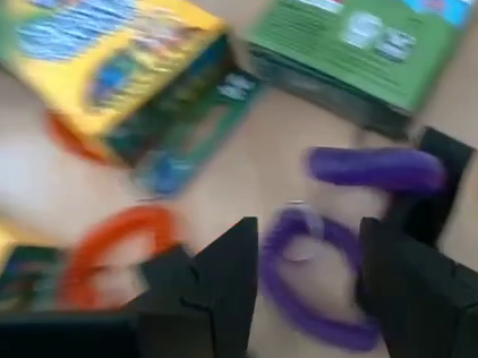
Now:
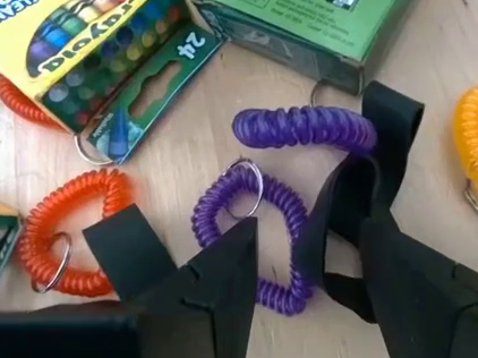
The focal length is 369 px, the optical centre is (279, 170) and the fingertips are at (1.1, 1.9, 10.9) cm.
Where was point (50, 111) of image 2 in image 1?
[108, 147]
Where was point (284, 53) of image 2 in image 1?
[331, 100]
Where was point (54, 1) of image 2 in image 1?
[112, 44]
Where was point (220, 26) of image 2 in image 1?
[269, 72]
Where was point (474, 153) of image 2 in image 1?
out of view
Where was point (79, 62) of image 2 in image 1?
[139, 103]
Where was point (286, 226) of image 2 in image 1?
[344, 267]
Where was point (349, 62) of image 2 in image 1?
[399, 112]
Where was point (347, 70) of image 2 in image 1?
[394, 118]
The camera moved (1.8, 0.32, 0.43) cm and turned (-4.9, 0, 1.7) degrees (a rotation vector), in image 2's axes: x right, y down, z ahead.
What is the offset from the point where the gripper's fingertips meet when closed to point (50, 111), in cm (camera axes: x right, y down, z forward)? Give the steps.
In image 1: (108, 147)
Lens distortion: small
Corrected for the turn = (108, 147) rotated by (4.9, 0, -1.7) degrees = (105, 120)
Parallax in x = 105 − 50 = 55 px
Pixels from centre = 105 − 279 = -174 px
Depth = (focal length × move right − pixels from centre × move ahead) ÷ parallax = (369 × 1.8 − (-174) × 0.43) ÷ 55 = (664.2 − (-74.82)) ÷ 55 = 739.02 ÷ 55 = 13.4 cm
Right of the camera = (x − centre x) × depth ÷ focal length = (50 − 279) × 13.4 ÷ 369 = -8.3 cm
Down from the camera = (y − centre y) × depth ÷ focal length = (111 − 170) × 13.4 ÷ 369 = -2.1 cm
Offset = (right, down, depth) − fingertips = (-8.3, -2.1, 13.4) − (1.1, 1.9, 10.9) = (-9.4, -4.0, 2.5) cm
Would closing now pinch that exact spot? no
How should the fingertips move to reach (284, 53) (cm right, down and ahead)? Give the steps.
In image 1: (331, 100)
Lens distortion: small
Corrected for the turn = (331, 100) rotated by (4.9, 0, -1.7) degrees = (329, 65)
Parallax in x = 329 − 284 = 45 px
Pixels from centre = 329 − 279 = 50 px
Depth = (focal length × move right − pixels from centre × move ahead) ÷ parallax = (369 × 1.8 − 50 × 0.43) ÷ 45 = (664.2 − 21.5) ÷ 45 = 642.7 ÷ 45 = 14.3 cm
Right of the camera = (x − centre x) × depth ÷ focal length = (284 − 279) × 14.3 ÷ 369 = 0.2 cm
Down from the camera = (y − centre y) × depth ÷ focal length = (53 − 170) × 14.3 ÷ 369 = -4.5 cm
Offset = (right, down, depth) − fingertips = (0.2, -4.5, 14.3) − (1.1, 1.9, 10.9) = (-0.9, -6.4, 3.4) cm
Would closing now pinch that exact spot? no
